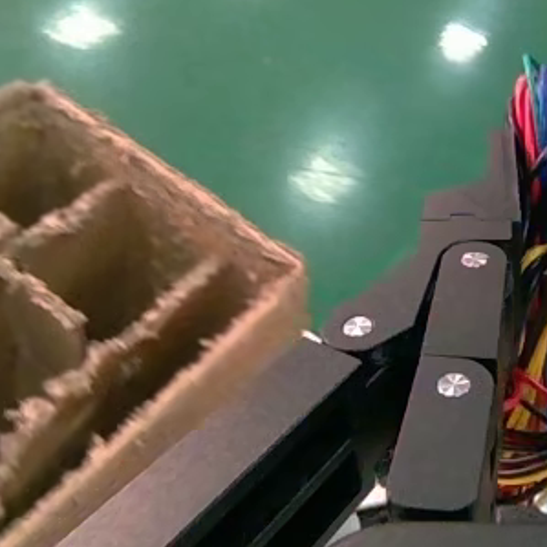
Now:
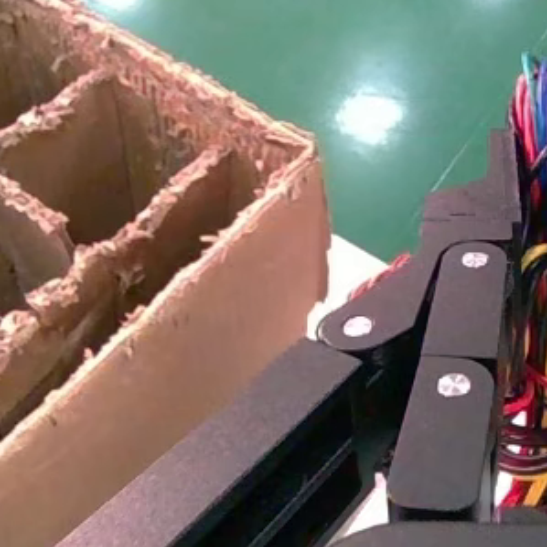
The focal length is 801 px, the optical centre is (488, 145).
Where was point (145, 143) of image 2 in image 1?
[148, 245]
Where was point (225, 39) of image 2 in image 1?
[197, 106]
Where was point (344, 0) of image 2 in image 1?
[316, 76]
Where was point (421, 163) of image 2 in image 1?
[379, 242]
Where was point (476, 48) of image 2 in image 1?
[439, 132]
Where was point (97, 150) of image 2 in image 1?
[105, 248]
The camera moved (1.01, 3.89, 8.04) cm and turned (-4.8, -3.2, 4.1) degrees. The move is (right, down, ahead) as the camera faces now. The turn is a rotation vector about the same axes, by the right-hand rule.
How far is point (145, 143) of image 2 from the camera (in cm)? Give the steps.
In image 1: (148, 245)
Lens distortion: small
With the camera's turn undone = (148, 245) rotated by (4.8, 3.2, -4.1) degrees = (207, 198)
Disparity in x = 207 − 145 = 62 px
Pixels from centre = 207 − 488 = -281 px
Depth = (focal length × move right − pixels from centre × move ahead) / disparity = (801 × 1.01 − (-281) × 8.04) / 62 = (809.01 − (-2259.24)) / 62 = 3068.25 / 62 = 49.5 cm
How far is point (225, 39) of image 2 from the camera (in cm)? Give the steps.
In image 1: (197, 106)
Lens distortion: small
With the camera's turn undone = (197, 106) rotated by (4.8, 3.2, -4.1) degrees = (241, 59)
Disparity in y = 59 − 39 = 20 px
Pixels from centre = 59 − 145 = -86 px
Depth = (focal length × move down − pixels from centre × move ahead) / disparity = (801 × 3.89 − (-86) × 8.04) / 20 = (3115.89 − (-691.44)) / 20 = 3807.33 / 20 = 190.4 cm
